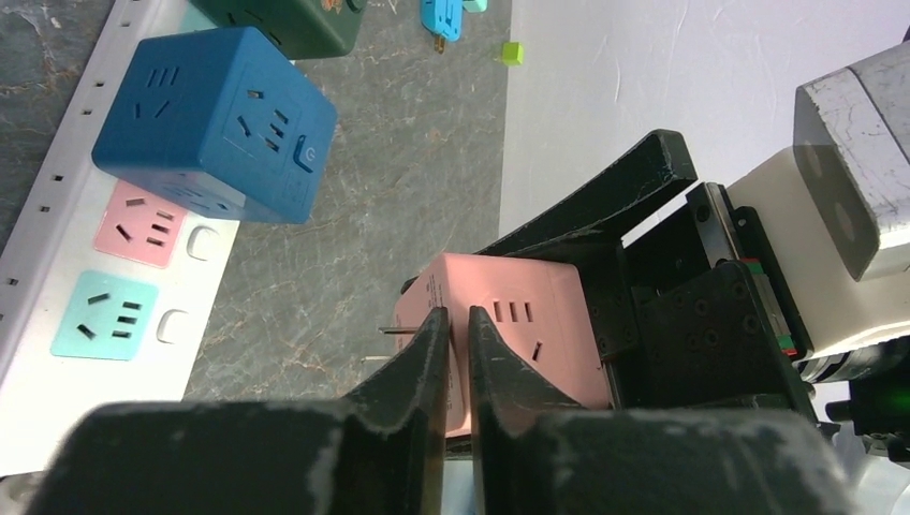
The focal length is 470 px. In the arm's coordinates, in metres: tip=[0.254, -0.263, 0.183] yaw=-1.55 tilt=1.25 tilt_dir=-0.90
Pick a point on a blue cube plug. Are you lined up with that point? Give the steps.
Blue cube plug: pixel (219, 128)
Going straight down, the gripper lands at: (448, 315)
Gap right in the image: about -0.006 m
Gap up in the image: about 0.059 m
Image right, in the arm's axes = (cos(yaw), sin(yaw)) = (cos(-1.55), sin(-1.55)) = (0.021, -1.000)
Image up, in the arm's axes = (-sin(yaw), cos(yaw)) = (1.000, 0.021)
Move = gap right * image right + gap up * image up = -0.006 * (0.021, -1.000) + 0.059 * (1.000, 0.021) = (0.059, 0.007) m
New position = tip + move = (0.254, -0.263) + (0.059, 0.007) = (0.313, -0.256) m
Length of the move = sqrt(0.059^2 + 0.007^2) = 0.059 m
Lined up (within 0.02 m)? 0.059 >= 0.02, so no
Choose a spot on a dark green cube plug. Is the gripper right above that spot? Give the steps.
Dark green cube plug: pixel (311, 27)
Going straight down, the gripper lands at: (448, 315)
Gap right in the image: about 0.054 m, ignoring height (the point only appears left of the landing spot because of the viewpoint)
Gap up in the image: about 0.102 m
Image right, in the arm's axes = (cos(yaw), sin(yaw)) = (cos(-1.55), sin(-1.55)) = (0.021, -1.000)
Image up, in the arm's axes = (-sin(yaw), cos(yaw)) = (1.000, 0.021)
Move = gap right * image right + gap up * image up = 0.054 * (0.021, -1.000) + 0.102 * (1.000, 0.021) = (0.103, -0.052) m
New position = tip + move = (0.254, -0.263) + (0.103, -0.052) = (0.357, -0.315) m
Length of the move = sqrt(0.103^2 + (-0.052)^2) = 0.115 m
Lined up (within 0.02 m)? 0.115 >= 0.02, so no
